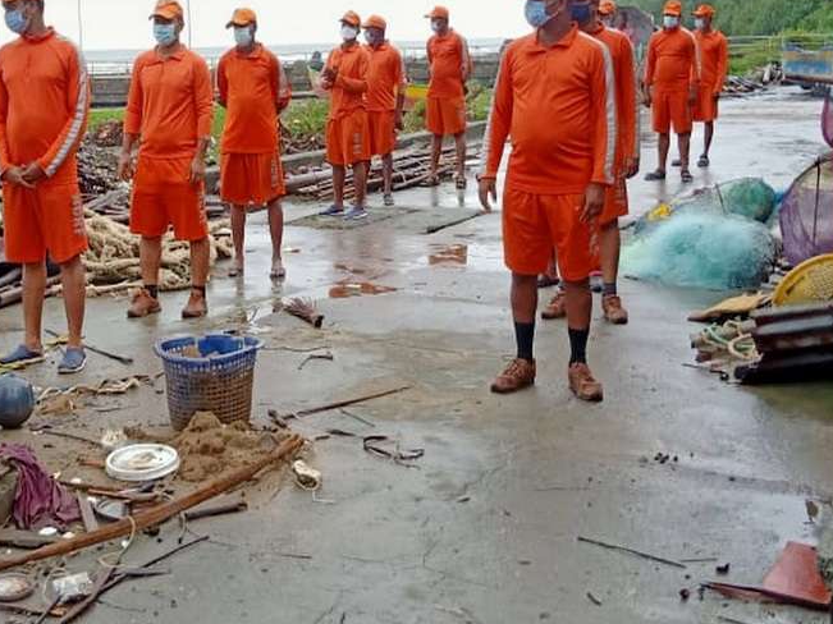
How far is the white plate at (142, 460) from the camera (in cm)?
473.8
